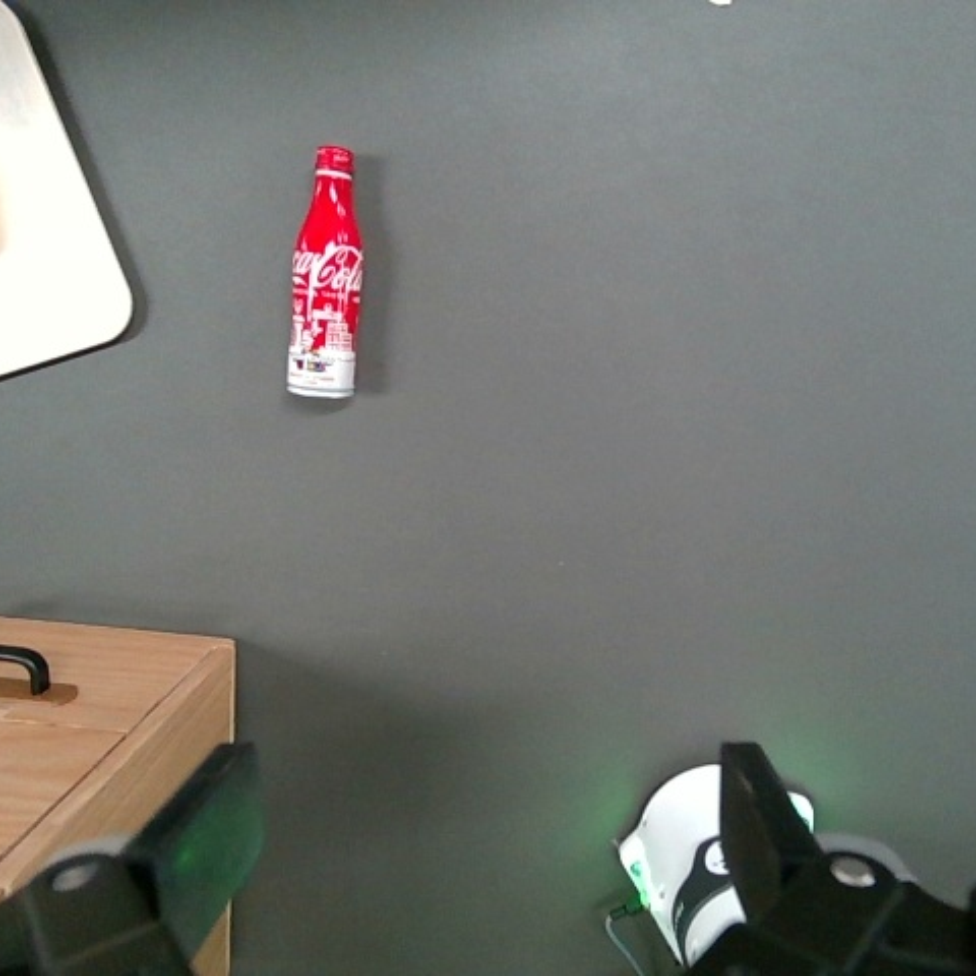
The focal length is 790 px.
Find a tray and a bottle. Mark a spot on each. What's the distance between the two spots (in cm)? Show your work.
Tray: pixel (39, 295), depth ≈ 63.1 cm
Bottle: pixel (328, 249), depth ≈ 59.1 cm
Difference in the image plane ≈ 24.7 cm
Depth difference = 63.1 − 59.1 = 4.0 cm
Total distance = √(difference in the image plane² + depth difference²) = √(24.7² + 4.0²) = 25.0 cm
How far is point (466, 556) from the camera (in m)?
0.692
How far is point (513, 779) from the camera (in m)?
0.740
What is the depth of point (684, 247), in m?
0.641
